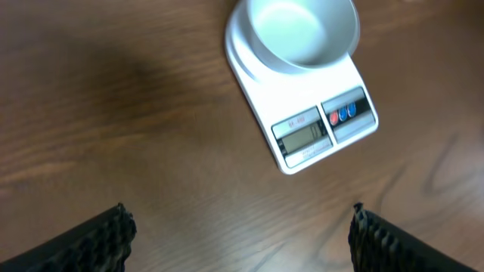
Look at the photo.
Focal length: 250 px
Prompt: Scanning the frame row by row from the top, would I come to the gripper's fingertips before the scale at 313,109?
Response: No.

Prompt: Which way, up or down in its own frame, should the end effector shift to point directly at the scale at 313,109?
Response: Down.

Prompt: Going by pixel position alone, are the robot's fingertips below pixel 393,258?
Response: No.

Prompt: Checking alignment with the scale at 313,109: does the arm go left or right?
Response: Right.

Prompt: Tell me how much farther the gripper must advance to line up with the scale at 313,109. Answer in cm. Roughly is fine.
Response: About 21 cm.

